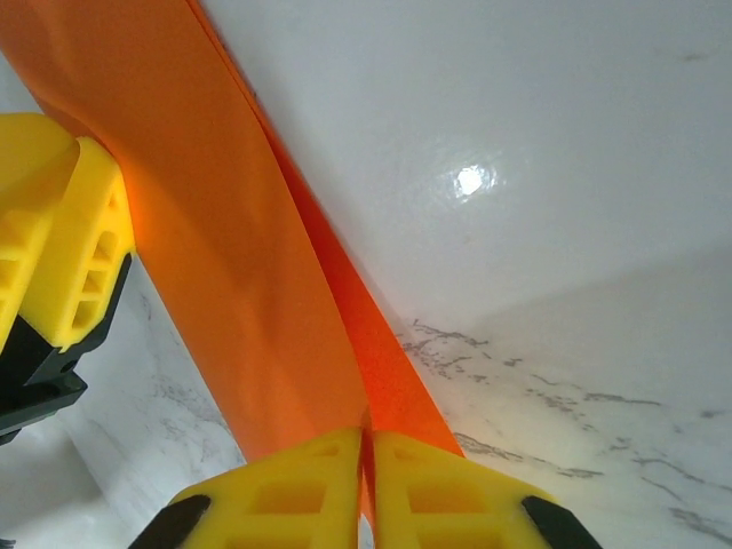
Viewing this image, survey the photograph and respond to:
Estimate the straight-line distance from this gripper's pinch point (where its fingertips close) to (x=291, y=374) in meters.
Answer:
0.033

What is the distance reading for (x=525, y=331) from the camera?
0.231 feet

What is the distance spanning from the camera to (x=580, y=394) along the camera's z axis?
69 millimetres

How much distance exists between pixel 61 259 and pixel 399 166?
0.109 meters

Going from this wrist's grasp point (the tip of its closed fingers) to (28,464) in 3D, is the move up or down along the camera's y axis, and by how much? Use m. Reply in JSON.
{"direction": "down", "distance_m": 0.196}

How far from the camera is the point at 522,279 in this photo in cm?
6.7

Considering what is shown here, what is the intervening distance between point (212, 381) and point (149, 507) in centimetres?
29.0

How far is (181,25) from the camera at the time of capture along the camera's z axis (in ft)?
0.299

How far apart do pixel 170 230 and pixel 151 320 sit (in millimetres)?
68

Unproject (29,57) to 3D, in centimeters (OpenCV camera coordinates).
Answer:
(-11.1, -7.3, 14.7)

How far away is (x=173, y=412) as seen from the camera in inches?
8.36

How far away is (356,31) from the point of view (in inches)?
2.70

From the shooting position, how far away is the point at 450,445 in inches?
3.61

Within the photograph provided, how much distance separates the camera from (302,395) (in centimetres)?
11.7

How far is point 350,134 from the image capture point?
0.253ft

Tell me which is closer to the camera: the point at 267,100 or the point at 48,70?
the point at 267,100

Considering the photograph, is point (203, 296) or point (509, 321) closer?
point (509, 321)

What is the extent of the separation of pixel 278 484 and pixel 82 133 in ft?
0.429

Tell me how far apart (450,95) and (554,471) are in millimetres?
65

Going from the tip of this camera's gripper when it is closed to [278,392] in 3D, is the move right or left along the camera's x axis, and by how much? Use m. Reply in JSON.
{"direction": "left", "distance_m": 0.025}

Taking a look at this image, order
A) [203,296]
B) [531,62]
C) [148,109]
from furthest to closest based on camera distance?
[203,296]
[148,109]
[531,62]

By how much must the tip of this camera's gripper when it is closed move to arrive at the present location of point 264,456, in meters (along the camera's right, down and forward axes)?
(-0.035, 0.025, 0.060)

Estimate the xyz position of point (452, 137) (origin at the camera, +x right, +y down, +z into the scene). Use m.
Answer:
(0.013, -0.020, 0.065)

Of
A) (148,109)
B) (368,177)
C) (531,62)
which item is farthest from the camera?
(148,109)

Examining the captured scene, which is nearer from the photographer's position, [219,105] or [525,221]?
[525,221]

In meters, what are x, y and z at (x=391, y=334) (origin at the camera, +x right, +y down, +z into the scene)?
(0.005, 0.011, 0.090)
